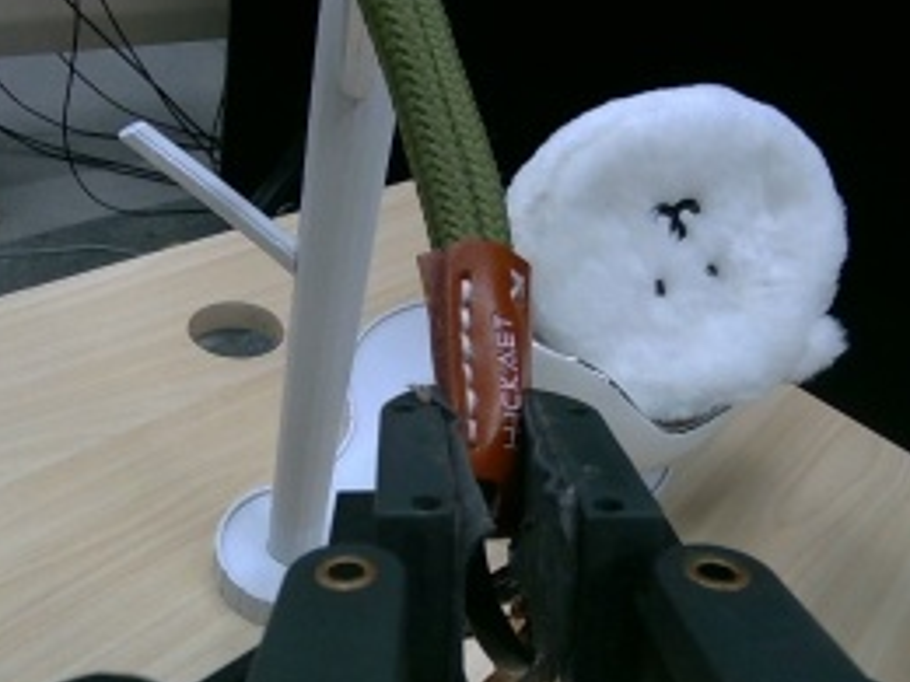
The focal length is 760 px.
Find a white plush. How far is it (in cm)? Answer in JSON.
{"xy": [684, 292], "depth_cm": 30.2}
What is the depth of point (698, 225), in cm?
30.1
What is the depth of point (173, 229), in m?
1.585
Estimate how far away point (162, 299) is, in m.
0.401
